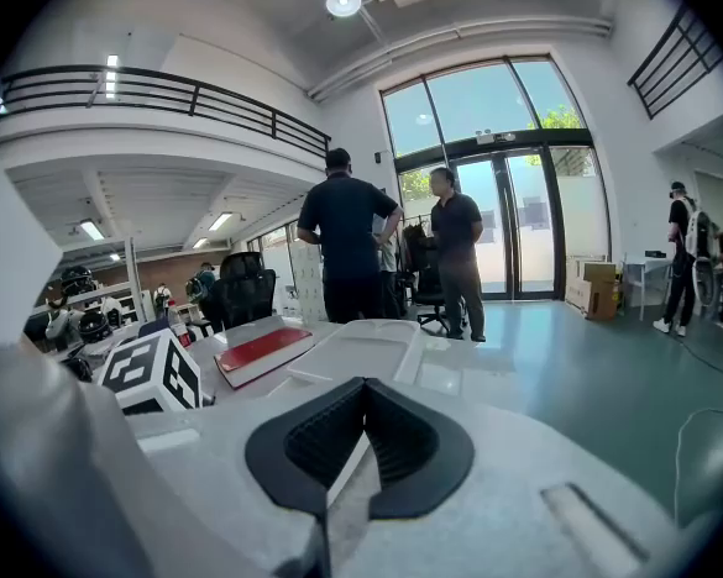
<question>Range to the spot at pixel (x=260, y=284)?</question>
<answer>Around 126.5 cm</answer>
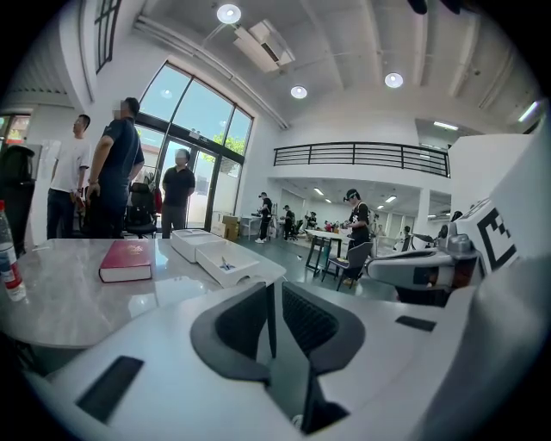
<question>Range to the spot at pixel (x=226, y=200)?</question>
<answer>Around 399.1 cm</answer>
